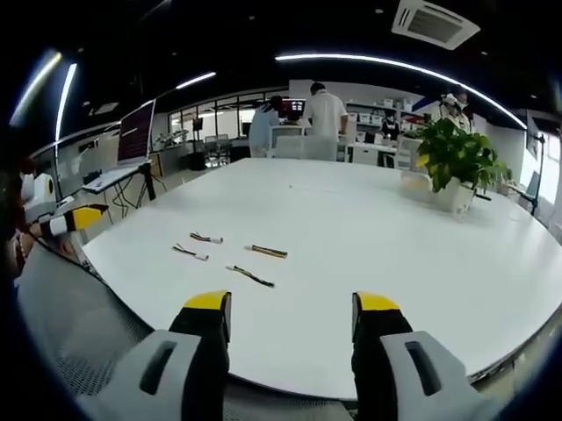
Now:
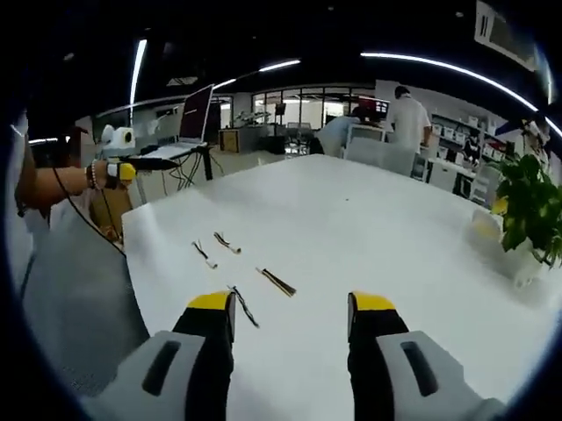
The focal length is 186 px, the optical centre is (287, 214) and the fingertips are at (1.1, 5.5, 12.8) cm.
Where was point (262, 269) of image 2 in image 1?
[251, 245]
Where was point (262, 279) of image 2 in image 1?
[255, 253]
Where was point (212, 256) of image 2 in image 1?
[199, 251]
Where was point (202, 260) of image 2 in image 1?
[190, 257]
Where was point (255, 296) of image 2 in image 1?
[256, 266]
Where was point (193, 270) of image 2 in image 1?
[185, 267]
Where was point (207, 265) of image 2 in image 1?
[198, 259]
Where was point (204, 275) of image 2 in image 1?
[197, 268]
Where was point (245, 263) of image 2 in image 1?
[232, 247]
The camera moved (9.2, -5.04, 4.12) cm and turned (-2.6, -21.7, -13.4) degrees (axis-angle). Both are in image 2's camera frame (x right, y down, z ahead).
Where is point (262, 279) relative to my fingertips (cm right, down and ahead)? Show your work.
Match in image 1: (255, 253)
Lens distortion: small
With the camera's turn undone = (255, 253) rotated by (2.6, 21.7, 13.4) degrees = (318, 244)
Parallax in x = 318 - 262 = 56 px
Pixels from centre = 318 - 287 = 31 px
Depth = (focal length * move right - pixels from centre * move ahead) / parallax = (186 * 9.2 - 31 * 4.12) / 56 = (1711.2 - 127.72) / 56 = 1583.48 / 56 = 28.3 cm
Right of the camera ≈ -4.0 cm
Down from the camera ≈ 10.4 cm
Offset = (right, down, depth) - fingertips = (-4.0, 10.4, 28.3) - (1.1, 5.5, 12.8) = (-5.1, 4.9, 15.5) cm
Between the fingers? no
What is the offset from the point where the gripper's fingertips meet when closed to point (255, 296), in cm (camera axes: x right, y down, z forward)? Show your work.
Match in image 1: (256, 266)
Lens distortion: small
With the camera's turn undone = (256, 266) rotated by (2.6, 21.7, 13.4) degrees = (316, 257)
Parallax in x = 316 - 255 = 61 px
Pixels from centre = 316 - 287 = 29 px
Depth = (focal length * move right - pixels from centre * move ahead) / parallax = (186 * 9.2 - 29 * 4.12) / 61 = (1711.2 - 119.48) / 61 = 1591.72 / 61 = 26.1 cm
Right of the camera ≈ -4.9 cm
Down from the camera ≈ 12.5 cm
Offset = (right, down, depth) - fingertips = (-4.9, 12.5, 26.1) - (1.1, 5.5, 12.8) = (-6.0, 7.0, 13.3) cm
Between the fingers? no
